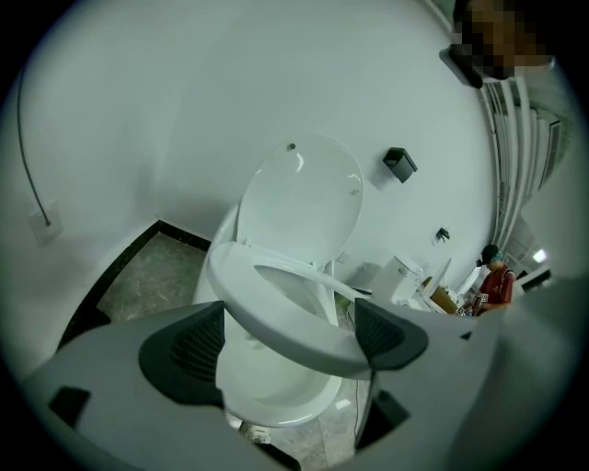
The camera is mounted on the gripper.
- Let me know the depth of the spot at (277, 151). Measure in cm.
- The depth is 32.9 centimetres.
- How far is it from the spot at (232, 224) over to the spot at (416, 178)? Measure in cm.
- 111.4 centimetres or so.
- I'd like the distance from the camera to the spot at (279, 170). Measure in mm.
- Around 351 millimetres.
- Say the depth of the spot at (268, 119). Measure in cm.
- That's 49.7 centimetres.
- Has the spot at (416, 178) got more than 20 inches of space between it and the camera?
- Yep.
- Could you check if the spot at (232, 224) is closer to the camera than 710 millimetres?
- Yep.
